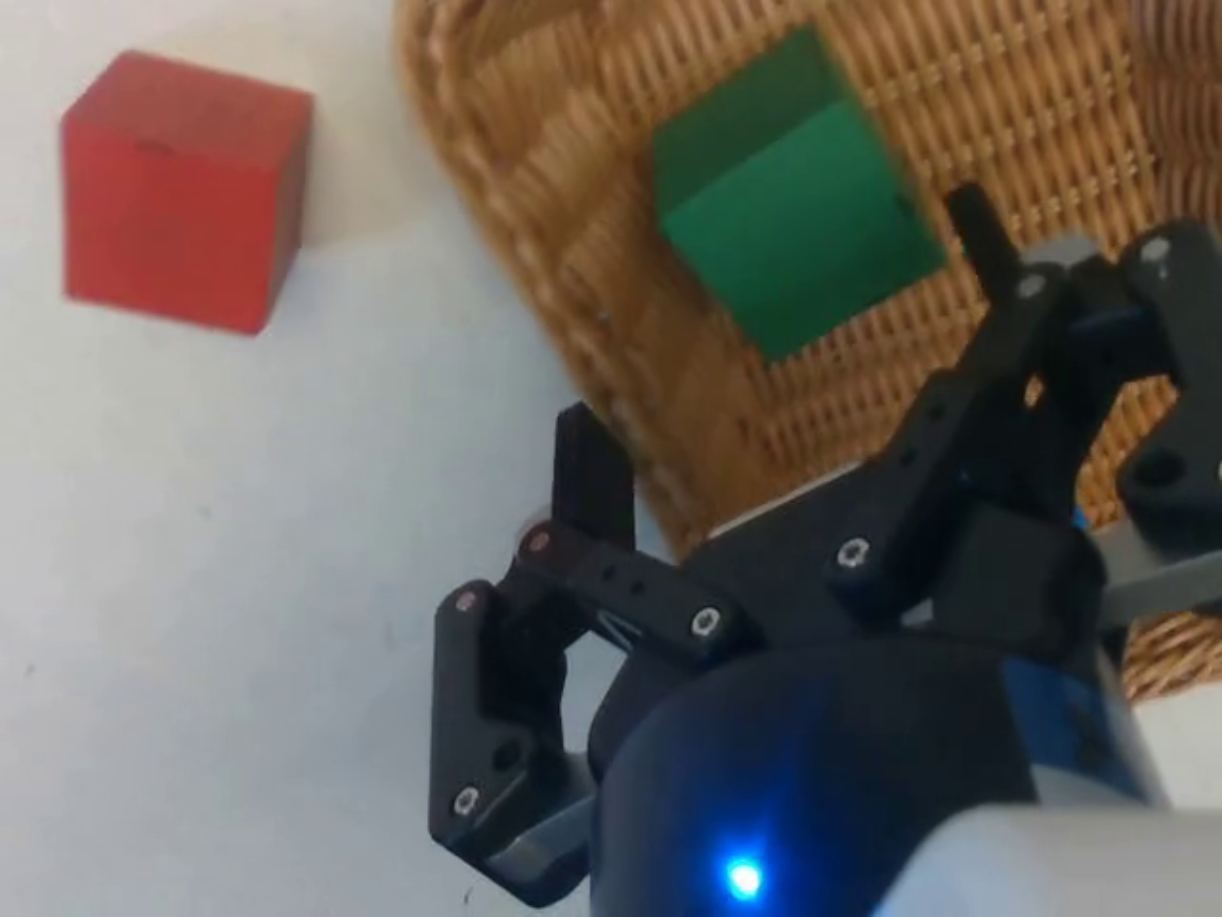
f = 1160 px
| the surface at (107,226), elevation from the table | 4.9cm |
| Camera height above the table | 30.9cm |
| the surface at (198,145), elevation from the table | 4.4cm |
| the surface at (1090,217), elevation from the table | 2.2cm |
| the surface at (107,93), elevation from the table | 2.9cm |
